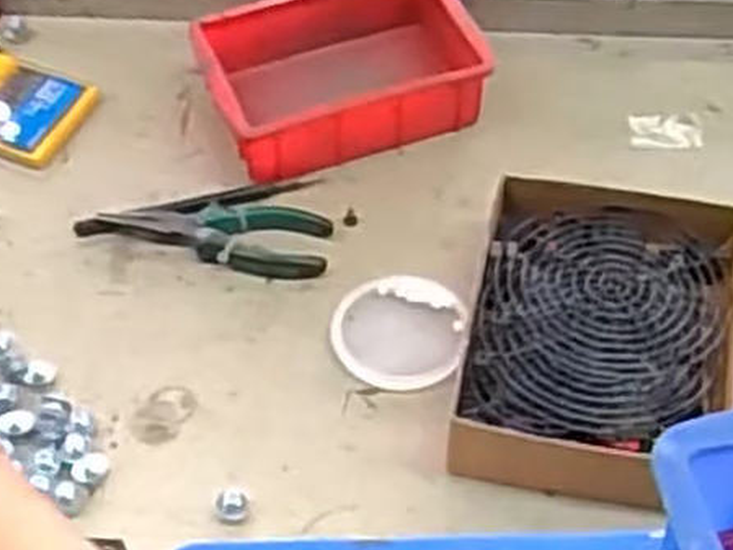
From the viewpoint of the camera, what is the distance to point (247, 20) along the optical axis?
2.989ft

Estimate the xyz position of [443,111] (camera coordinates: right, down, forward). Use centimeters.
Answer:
(5.6, -11.9, 88.9)

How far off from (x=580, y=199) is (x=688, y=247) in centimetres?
7.7

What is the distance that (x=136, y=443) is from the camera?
742mm

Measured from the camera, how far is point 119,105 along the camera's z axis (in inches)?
36.62

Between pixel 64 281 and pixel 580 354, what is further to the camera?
pixel 64 281

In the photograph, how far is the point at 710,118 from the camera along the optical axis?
3.046 feet

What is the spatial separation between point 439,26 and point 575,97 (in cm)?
11.8

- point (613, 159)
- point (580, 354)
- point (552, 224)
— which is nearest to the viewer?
point (580, 354)

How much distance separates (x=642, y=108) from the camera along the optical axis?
924mm

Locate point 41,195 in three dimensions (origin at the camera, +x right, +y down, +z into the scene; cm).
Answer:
(-23.2, -5.7, 87.7)

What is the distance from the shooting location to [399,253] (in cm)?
83.5

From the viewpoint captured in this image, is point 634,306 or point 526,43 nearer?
point 634,306

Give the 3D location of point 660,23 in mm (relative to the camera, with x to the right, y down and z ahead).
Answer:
(235, -201, 971)

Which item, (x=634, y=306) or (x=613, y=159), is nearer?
(x=634, y=306)

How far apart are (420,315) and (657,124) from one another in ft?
0.841

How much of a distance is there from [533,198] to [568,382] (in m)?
0.147

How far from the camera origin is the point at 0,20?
0.988 meters

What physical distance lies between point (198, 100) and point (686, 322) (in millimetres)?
417

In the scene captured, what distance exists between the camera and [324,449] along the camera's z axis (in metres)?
0.729

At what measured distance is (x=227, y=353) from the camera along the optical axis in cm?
78.9

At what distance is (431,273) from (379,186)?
0.090 m

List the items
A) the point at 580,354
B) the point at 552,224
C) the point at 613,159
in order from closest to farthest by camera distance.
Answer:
the point at 580,354
the point at 552,224
the point at 613,159
